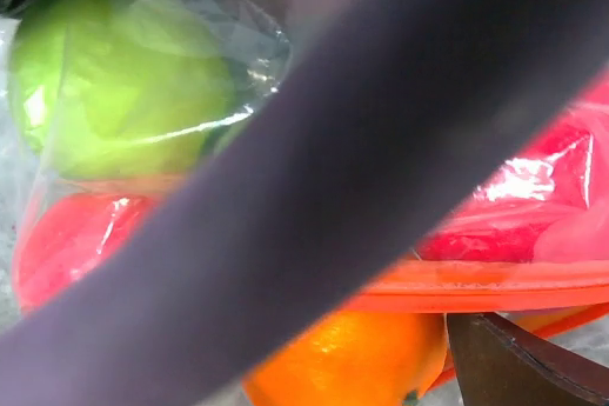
**To blur out the red fruit seen at column 593, row 191 for privacy, which half of the image should I blur, right or left?**
right

**If the orange seen at column 357, row 372 and the red fruit seen at column 593, row 191 traded places, would the red fruit seen at column 593, row 191 end up to the right or left of the orange seen at column 357, row 372?**
left

